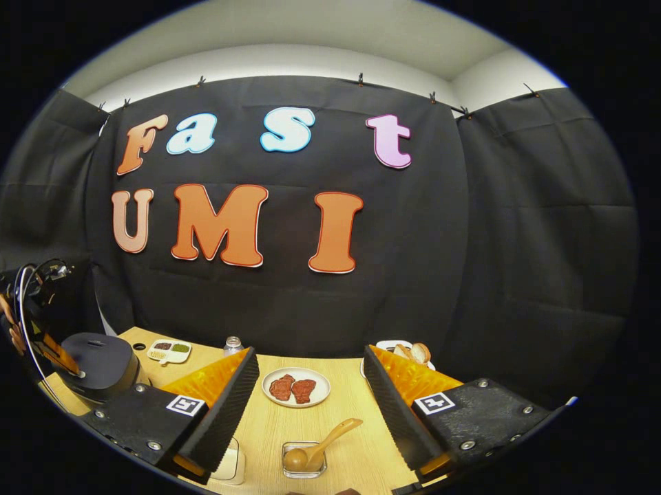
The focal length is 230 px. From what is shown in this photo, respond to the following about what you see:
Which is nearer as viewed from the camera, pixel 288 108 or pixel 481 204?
pixel 288 108

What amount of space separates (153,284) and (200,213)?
37.3 cm

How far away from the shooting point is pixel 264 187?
2.185 feet

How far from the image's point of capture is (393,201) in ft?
2.425

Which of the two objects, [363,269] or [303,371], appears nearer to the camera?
[303,371]

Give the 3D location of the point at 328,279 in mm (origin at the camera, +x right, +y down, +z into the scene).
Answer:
(-5, 118, 709)

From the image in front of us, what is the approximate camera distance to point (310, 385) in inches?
19.69

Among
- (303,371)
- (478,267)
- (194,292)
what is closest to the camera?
(303,371)

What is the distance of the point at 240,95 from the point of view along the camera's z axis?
25.22 inches

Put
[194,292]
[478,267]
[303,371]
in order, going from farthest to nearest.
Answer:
[478,267], [194,292], [303,371]

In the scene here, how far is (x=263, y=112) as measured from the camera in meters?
0.671

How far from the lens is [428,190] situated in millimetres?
775

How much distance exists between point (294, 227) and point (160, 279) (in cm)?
55.3

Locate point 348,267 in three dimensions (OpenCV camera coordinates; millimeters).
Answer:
(60, 75, 714)

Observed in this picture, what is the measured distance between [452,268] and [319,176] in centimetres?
63.7

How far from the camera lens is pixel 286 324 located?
699 mm

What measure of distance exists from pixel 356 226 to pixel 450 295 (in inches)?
19.90

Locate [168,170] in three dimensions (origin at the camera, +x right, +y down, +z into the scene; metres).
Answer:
(-0.584, -0.332, 0.599)

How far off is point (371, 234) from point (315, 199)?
8.89 inches

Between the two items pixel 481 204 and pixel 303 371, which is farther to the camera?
pixel 481 204

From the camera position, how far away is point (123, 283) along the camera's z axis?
0.607 m

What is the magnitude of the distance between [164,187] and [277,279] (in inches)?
22.37

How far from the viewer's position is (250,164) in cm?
65.8
